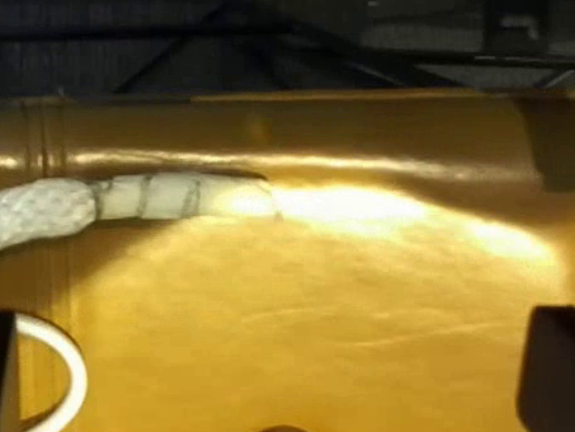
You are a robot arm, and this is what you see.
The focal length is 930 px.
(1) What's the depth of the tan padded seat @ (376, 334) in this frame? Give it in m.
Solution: 0.334 metres
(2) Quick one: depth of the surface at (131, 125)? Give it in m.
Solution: 0.305 metres
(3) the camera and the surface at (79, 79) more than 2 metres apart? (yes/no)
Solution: No
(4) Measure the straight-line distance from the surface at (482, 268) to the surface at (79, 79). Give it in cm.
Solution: 71.6 centimetres
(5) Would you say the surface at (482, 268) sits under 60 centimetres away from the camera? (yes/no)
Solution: Yes
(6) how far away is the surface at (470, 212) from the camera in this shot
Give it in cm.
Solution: 32.9 centimetres
